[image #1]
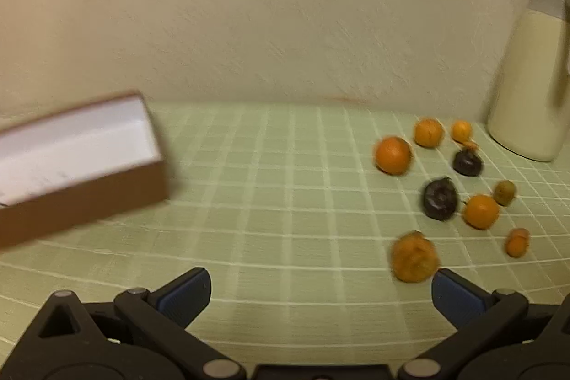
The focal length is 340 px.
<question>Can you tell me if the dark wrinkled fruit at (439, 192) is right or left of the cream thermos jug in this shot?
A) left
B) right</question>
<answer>A</answer>
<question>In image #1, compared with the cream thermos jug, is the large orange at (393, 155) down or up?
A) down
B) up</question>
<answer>A</answer>
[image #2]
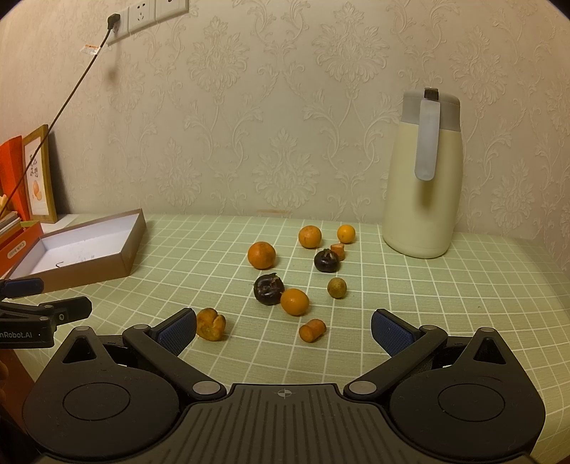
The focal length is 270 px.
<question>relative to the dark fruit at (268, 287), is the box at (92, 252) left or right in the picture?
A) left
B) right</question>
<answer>A</answer>
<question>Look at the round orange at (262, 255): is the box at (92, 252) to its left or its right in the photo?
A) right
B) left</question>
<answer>B</answer>
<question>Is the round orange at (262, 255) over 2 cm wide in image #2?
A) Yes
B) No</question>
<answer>A</answer>
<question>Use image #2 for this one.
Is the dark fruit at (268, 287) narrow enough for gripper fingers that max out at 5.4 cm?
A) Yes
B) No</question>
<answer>A</answer>
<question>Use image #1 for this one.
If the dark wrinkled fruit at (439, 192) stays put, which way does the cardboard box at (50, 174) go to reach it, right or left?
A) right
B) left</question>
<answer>A</answer>
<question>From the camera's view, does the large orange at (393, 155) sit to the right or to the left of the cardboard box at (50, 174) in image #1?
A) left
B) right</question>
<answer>B</answer>
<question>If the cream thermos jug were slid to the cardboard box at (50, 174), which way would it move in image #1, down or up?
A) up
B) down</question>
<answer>B</answer>
